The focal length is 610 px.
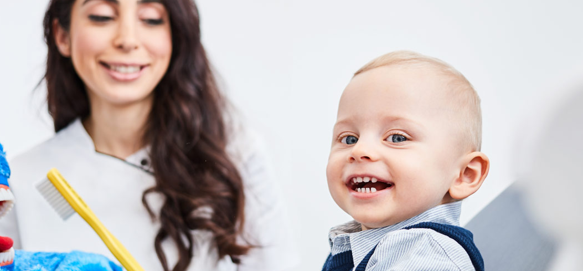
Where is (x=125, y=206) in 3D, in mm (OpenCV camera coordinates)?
(-346, 148, 1273)

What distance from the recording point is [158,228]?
1268 mm

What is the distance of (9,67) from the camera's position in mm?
2022

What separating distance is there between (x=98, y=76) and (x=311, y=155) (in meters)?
0.95

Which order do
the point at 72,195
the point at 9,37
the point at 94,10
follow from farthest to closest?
the point at 9,37 > the point at 94,10 > the point at 72,195

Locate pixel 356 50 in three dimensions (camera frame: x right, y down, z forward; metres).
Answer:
(0.21, -0.28, 2.03)

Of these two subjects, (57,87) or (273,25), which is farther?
(273,25)

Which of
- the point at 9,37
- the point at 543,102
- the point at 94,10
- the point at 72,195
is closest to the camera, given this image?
the point at 543,102

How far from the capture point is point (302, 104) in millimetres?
2101

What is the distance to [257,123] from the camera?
207cm

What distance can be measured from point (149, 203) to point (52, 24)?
456mm

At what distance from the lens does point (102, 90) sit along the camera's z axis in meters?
1.26

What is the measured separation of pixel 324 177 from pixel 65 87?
961 mm

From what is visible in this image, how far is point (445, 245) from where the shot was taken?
623 millimetres

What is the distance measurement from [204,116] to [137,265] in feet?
1.75

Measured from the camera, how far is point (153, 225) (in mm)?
1266

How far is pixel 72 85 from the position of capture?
137 cm

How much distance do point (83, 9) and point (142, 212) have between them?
44 centimetres

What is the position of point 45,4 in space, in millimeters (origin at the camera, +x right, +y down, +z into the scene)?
(-829, -442, 2062)

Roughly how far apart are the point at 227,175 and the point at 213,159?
0.16 ft

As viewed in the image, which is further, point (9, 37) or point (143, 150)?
point (9, 37)

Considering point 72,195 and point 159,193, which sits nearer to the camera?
point 72,195

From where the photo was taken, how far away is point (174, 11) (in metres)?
1.28
